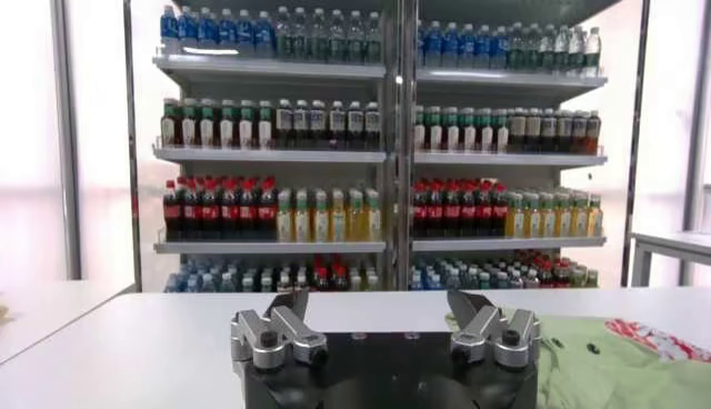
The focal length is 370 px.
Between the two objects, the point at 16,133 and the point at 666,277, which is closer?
the point at 16,133

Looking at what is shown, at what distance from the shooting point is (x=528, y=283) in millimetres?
1555

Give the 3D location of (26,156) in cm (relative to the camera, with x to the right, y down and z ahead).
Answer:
(-168.4, -26.4, 182.6)

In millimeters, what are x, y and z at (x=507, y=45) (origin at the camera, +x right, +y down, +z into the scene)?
(650, -715, 1589)

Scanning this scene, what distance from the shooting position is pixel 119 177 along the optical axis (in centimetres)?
200.8

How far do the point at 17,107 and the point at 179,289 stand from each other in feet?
4.589

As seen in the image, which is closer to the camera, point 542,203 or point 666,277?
point 542,203

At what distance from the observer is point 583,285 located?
5.194 ft

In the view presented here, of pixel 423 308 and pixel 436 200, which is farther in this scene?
pixel 436 200

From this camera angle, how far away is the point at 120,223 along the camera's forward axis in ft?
6.672

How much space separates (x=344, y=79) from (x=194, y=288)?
1041mm

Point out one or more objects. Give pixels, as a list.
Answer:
- shirt [622, 361]

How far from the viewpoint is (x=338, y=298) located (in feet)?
2.084

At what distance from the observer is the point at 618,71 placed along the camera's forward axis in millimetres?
2155

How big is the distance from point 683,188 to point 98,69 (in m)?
3.550

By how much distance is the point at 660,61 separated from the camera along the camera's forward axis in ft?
7.207

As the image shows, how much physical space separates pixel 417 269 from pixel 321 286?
470mm

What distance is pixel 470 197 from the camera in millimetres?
1550
